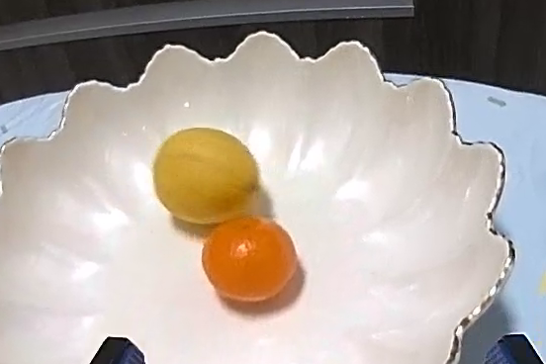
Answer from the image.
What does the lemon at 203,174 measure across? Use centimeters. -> About 6.0 cm.
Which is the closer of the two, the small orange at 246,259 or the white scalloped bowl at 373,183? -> The small orange, it seems.
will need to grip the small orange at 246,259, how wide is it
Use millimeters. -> Around 46 mm, I'd say.
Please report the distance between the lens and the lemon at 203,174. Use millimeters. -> Somewhere near 321 mm.
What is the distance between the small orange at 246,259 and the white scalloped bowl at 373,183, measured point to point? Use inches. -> Roughly 3.8 in.
